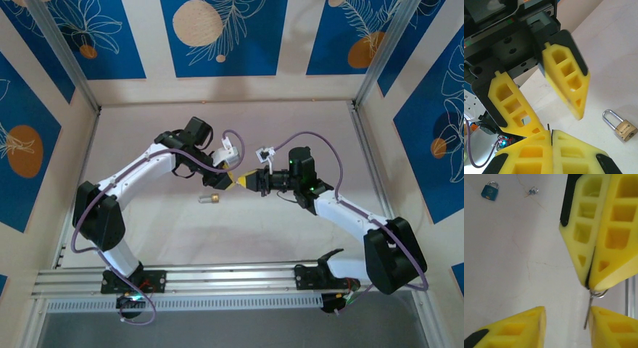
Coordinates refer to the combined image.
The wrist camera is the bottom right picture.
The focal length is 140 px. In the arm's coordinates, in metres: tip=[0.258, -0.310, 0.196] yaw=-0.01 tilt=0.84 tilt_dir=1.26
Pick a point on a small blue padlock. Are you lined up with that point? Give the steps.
Small blue padlock: pixel (490, 190)
Spot straight below the gripper: (535, 312)
Offset right in the picture ≈ -0.104 m
Offset up in the picture ≈ 0.226 m
Picture right, in the arm's axes = (cos(yaw), sin(yaw)) = (cos(-0.01), sin(-0.01)) = (1.000, -0.010)
Picture up, in the arm's axes = (-sin(yaw), cos(yaw)) = (0.010, 1.000)
Move = offset right × picture right + offset up × picture up = -0.104 × (1.000, -0.010) + 0.226 × (0.010, 1.000) = (-0.102, 0.227) m
Target = tip + move = (0.258, -0.310) + (-0.102, 0.227) = (0.156, -0.083) m
Distance to move = √((-0.102)² + 0.227²) = 0.249 m
Lined up (within 0.02 m)? 0.249 ≥ 0.02, so no
